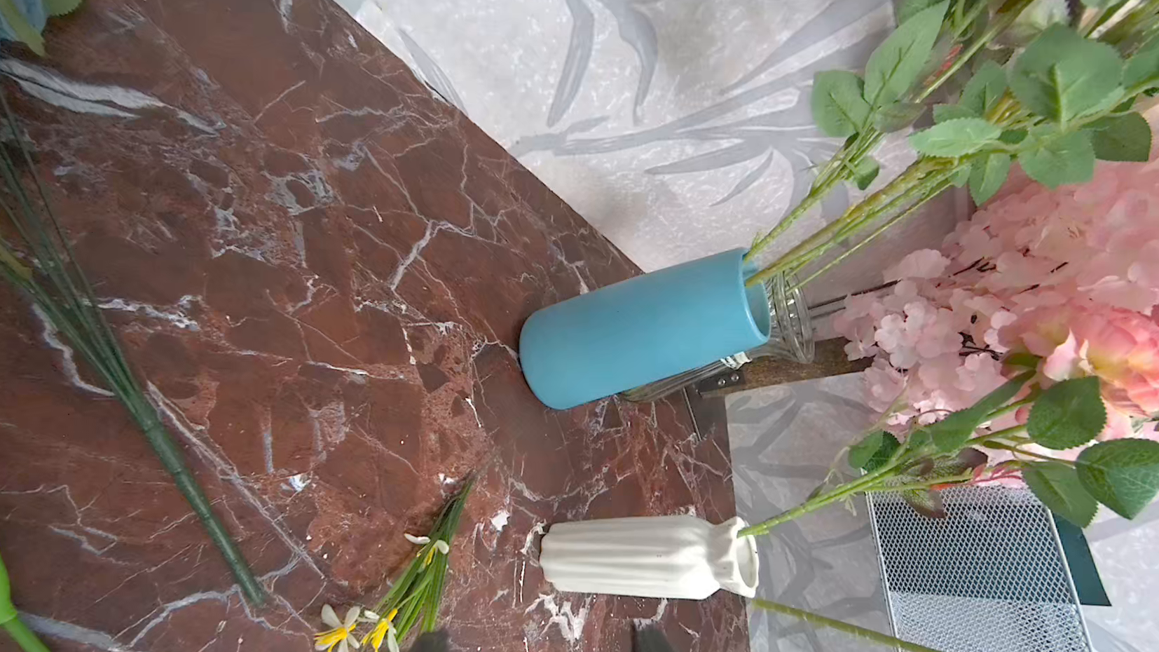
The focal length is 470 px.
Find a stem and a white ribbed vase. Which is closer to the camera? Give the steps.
Stem: pixel (14, 627), depth ≈ 19.2 cm
White ribbed vase: pixel (673, 557), depth ≈ 35.5 cm
Depths: 19.2 < 35.5
Closer to the camera: stem
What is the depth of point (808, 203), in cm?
33.9
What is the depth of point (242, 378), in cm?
28.2
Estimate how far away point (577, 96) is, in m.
0.494
